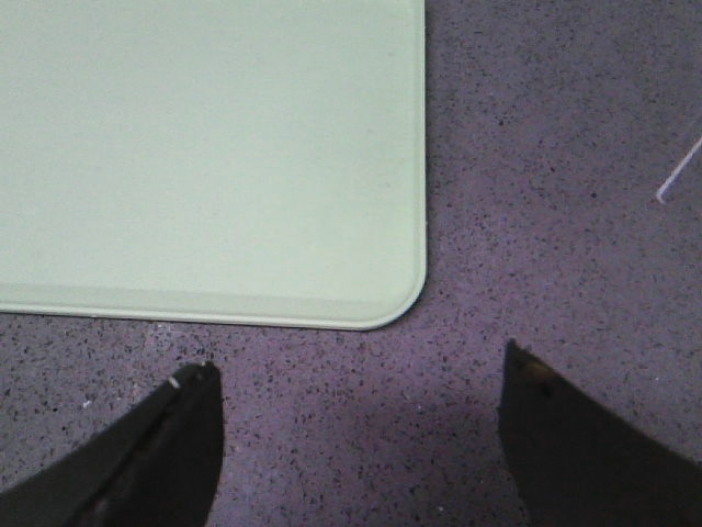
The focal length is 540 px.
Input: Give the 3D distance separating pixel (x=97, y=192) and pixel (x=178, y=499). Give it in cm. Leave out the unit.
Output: 25.4
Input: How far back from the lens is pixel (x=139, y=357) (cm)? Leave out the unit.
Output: 26.8
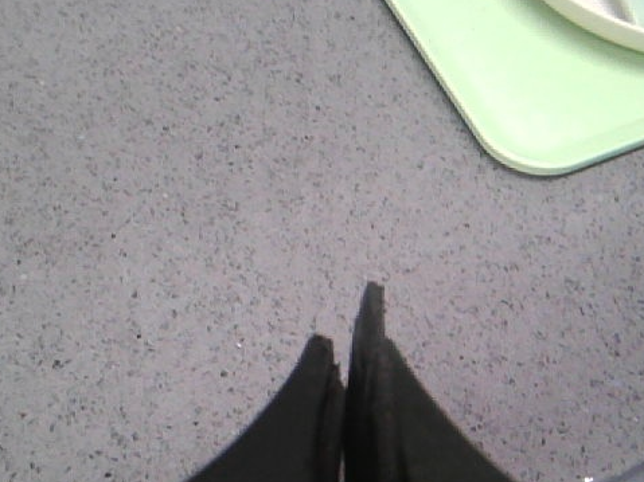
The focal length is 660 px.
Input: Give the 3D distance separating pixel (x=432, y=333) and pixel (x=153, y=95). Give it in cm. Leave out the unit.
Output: 19.3
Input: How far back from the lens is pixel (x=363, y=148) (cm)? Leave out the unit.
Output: 33.7
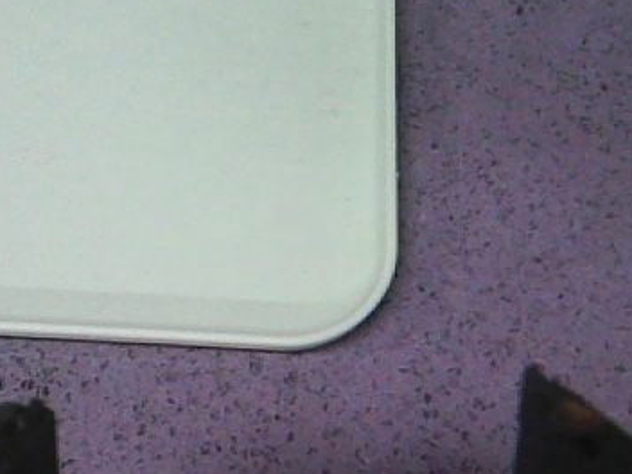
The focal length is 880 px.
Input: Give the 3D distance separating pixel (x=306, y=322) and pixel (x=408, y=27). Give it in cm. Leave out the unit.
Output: 12.7
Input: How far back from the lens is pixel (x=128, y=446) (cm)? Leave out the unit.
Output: 25.9
